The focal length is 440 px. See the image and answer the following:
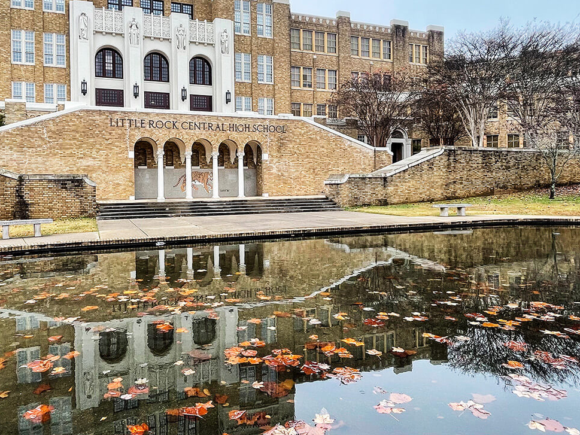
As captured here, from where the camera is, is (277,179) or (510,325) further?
(277,179)

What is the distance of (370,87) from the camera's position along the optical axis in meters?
37.4

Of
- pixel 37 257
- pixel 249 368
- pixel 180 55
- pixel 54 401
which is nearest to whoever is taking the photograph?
pixel 54 401

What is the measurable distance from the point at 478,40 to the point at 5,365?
36.5 m

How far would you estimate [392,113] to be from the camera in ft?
124

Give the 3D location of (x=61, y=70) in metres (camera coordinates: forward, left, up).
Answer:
(29.45, 16.23, 10.41)

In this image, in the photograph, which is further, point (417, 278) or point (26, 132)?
point (26, 132)

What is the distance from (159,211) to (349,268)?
13215mm

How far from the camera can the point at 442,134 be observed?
41.9 meters

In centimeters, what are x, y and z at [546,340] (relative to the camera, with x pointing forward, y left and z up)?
(501, -264, -127)

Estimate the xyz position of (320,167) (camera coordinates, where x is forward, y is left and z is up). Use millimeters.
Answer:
(28339, -1851, 3232)

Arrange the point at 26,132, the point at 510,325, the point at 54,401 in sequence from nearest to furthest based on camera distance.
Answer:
the point at 54,401 < the point at 510,325 < the point at 26,132

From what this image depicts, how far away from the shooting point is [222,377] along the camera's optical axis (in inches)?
153

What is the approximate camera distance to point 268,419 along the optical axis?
3279 mm

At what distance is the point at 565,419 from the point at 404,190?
73.1 feet

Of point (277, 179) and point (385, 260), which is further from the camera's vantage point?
point (277, 179)

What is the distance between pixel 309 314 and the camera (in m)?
5.71

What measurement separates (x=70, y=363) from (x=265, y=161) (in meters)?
23.2

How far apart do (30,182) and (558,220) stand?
19.3 meters

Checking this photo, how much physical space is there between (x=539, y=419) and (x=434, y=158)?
24.1 metres

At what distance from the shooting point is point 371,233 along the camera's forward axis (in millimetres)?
14428

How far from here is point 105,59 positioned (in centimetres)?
3037

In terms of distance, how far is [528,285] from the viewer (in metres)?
7.52
